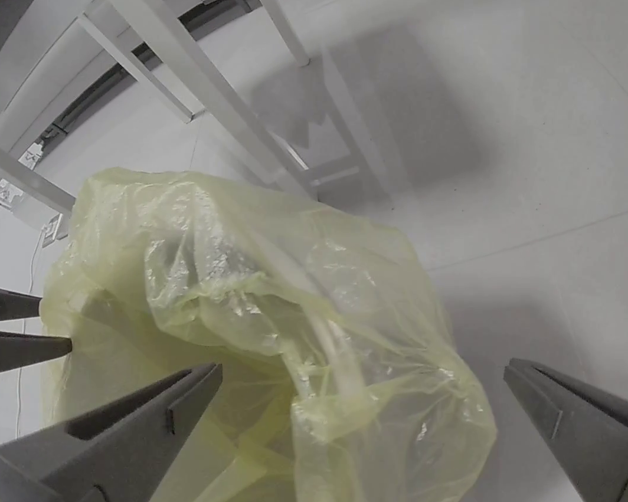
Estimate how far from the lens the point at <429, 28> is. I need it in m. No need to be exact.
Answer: approx. 0.48 metres
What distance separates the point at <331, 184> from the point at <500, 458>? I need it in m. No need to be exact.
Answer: approx. 0.40 metres
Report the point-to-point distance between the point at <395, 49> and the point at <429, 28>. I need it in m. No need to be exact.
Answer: approx. 0.09 metres
